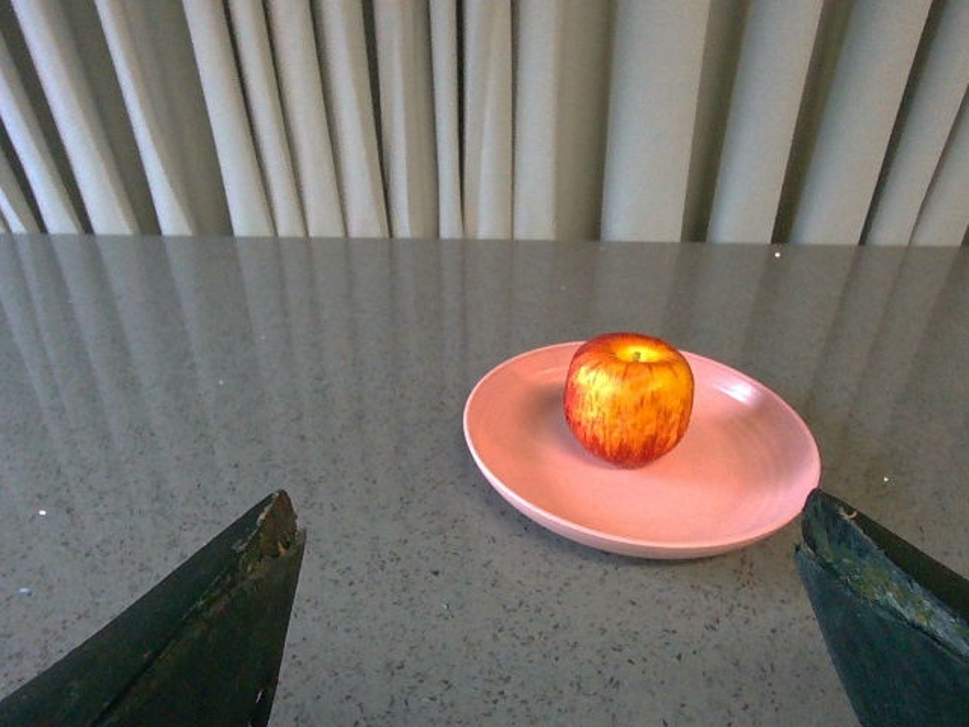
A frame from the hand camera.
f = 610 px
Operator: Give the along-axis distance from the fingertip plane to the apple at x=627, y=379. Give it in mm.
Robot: 190 millimetres
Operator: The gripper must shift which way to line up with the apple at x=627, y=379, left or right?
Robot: right
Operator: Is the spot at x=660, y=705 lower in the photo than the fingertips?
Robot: yes
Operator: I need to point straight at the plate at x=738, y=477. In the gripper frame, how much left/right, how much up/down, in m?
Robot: right 0.132 metres, down 0.147 metres
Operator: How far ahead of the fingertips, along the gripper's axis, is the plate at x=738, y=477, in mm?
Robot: 181 millimetres
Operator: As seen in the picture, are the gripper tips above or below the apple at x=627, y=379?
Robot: below
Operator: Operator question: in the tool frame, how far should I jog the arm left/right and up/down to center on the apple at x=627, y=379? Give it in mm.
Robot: right 65 millimetres, down 89 millimetres
